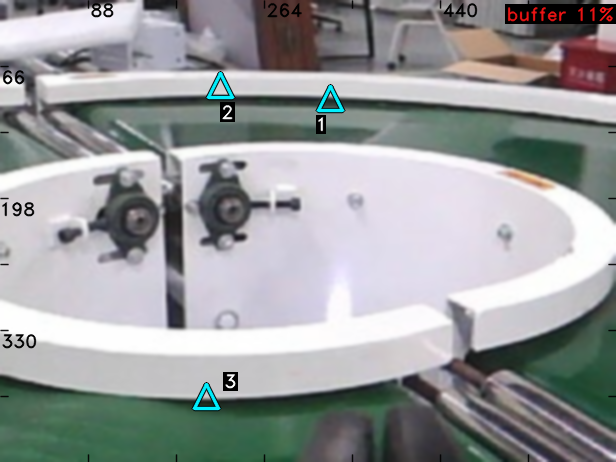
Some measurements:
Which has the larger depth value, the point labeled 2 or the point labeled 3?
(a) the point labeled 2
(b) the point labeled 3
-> a
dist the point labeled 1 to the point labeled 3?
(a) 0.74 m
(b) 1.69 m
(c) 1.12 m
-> c
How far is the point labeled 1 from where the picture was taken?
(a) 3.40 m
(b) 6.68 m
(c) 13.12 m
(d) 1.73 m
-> d
